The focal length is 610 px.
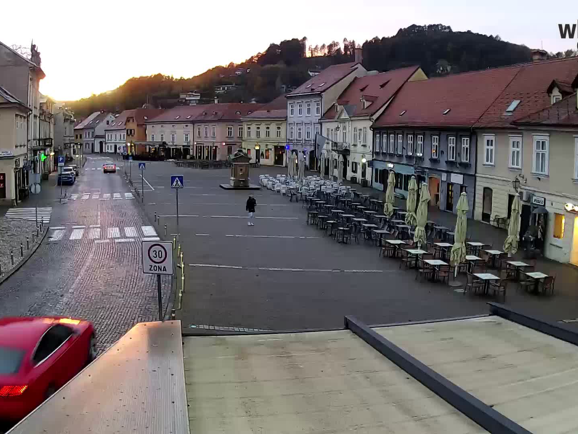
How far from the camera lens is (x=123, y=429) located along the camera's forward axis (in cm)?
485

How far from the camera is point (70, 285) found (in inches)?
718

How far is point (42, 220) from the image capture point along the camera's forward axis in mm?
31604

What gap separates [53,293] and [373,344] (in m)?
12.2

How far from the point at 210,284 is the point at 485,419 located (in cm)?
1376

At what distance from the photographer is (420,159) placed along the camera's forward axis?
4192cm

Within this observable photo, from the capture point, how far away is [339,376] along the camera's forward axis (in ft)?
22.5

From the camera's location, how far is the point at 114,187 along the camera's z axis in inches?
2026

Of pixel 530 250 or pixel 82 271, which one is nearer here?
pixel 82 271

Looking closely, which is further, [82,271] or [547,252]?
[547,252]

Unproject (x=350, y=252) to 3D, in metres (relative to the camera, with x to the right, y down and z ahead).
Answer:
(2.48, 1.44, 24.67)

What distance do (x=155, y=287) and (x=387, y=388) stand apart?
12.6 metres

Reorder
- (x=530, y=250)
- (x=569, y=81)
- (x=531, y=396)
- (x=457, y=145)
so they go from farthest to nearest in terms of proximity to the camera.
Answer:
(x=457, y=145) > (x=569, y=81) > (x=530, y=250) > (x=531, y=396)

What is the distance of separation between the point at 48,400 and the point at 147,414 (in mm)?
985

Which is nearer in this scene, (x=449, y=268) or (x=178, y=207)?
(x=449, y=268)

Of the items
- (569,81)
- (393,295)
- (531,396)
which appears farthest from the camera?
(569,81)

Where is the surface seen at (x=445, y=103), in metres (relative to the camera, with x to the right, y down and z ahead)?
(10.71, -7.78, 41.67)

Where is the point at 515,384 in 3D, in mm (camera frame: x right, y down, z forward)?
(2553, 1884, 6883)

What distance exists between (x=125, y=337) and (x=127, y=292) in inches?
414

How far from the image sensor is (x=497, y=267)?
2216 cm

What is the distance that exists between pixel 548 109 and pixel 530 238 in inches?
236

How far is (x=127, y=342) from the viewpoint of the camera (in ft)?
23.3

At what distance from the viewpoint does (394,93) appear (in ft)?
170
